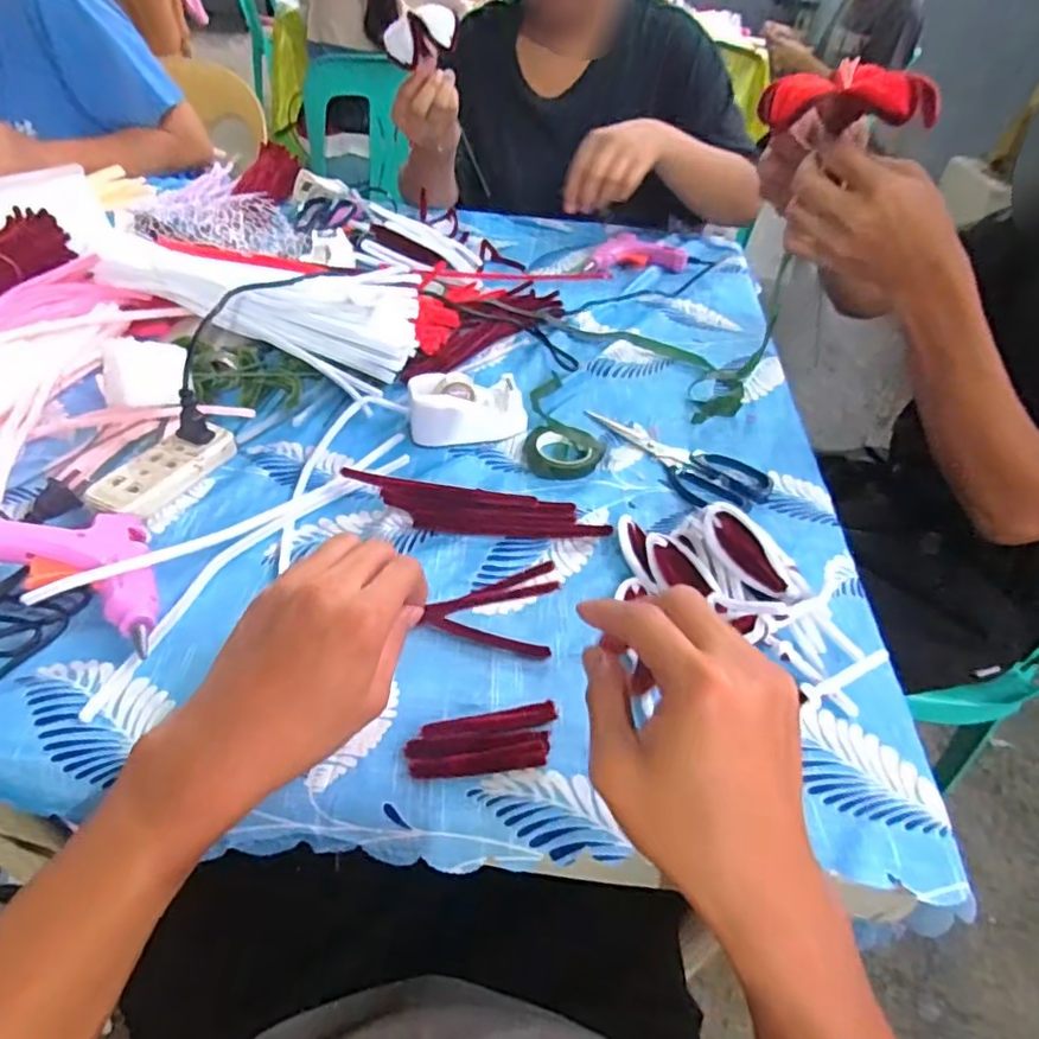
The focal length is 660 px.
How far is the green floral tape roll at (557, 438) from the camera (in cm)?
60.3
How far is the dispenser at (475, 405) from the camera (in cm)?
57.9
